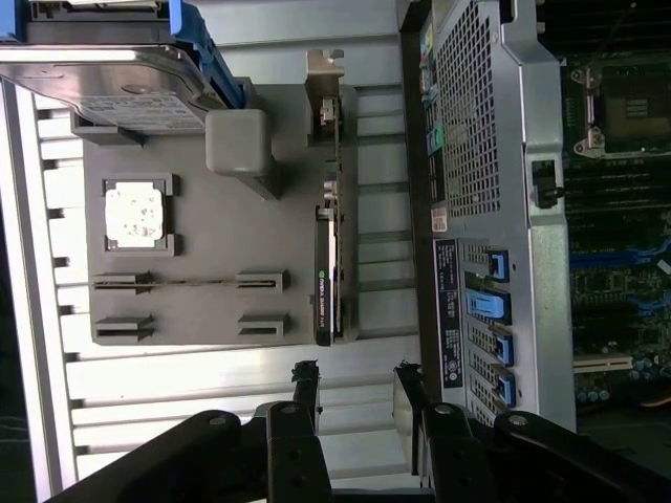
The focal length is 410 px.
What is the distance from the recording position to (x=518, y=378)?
0.192 metres

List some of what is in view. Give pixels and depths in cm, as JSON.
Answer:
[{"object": "processor", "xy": [135, 215], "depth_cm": 31.4}, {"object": "RAM stick", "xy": [189, 281], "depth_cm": 33.2}, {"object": "silver bracket", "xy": [325, 73], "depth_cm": 21.1}, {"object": "hard drive", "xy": [105, 89], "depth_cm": 21.8}]

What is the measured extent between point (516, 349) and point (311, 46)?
0.901 feet

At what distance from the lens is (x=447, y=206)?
11.17 inches

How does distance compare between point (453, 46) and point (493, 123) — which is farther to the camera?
point (453, 46)

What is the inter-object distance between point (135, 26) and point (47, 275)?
0.248m

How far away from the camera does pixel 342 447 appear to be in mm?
349

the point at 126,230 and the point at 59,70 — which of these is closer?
the point at 59,70

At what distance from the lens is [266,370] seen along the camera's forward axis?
1.135 ft

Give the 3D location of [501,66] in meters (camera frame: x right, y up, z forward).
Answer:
(0.075, 0.085, 0.182)

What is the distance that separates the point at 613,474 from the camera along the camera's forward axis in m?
0.081

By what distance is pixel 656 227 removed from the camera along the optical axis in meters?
0.323

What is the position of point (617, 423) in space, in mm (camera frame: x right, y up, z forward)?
(212, -126, 306)

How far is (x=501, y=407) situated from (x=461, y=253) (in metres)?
0.122

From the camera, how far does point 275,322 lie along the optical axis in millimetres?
313

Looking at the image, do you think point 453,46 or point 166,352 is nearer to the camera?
point 453,46

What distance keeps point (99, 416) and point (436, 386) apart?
0.285 meters

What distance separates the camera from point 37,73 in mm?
198
